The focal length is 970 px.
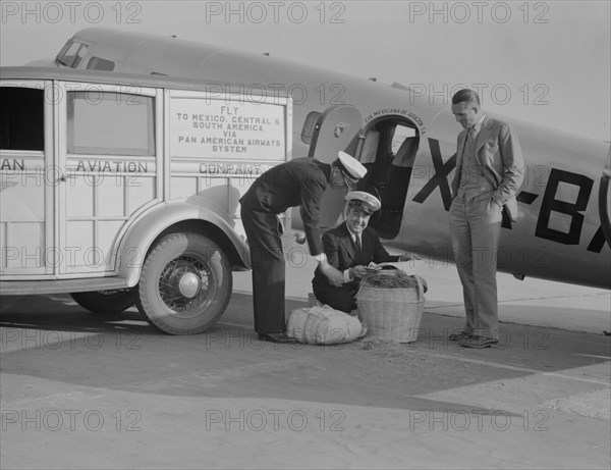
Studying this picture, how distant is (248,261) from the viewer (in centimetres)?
837

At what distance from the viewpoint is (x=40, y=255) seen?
7.73 metres

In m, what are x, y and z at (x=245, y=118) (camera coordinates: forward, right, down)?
(8.59, -0.53, -1.03)

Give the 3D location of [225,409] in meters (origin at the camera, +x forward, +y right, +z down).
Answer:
(5.71, -0.47, 1.03)

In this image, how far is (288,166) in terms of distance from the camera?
786cm

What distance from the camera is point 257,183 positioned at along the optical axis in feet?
26.3

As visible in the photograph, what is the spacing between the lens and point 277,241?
26.2ft

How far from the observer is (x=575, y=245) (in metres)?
8.52

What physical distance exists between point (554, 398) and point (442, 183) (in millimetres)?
3562

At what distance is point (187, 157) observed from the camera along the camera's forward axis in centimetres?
834

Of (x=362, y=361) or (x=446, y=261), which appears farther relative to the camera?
(x=446, y=261)

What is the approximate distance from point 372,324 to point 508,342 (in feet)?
4.36

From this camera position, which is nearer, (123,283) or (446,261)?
(123,283)

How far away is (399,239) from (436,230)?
50 centimetres

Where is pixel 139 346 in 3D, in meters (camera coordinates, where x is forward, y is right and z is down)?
(7.72, -1.33, 0.89)

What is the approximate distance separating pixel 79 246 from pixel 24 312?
1917 millimetres

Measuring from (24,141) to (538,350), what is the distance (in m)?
4.67

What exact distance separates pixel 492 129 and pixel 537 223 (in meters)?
1.22

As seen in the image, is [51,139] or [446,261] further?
[446,261]

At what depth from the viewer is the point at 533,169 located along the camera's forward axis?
8.84 metres

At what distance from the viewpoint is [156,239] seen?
8.08 metres
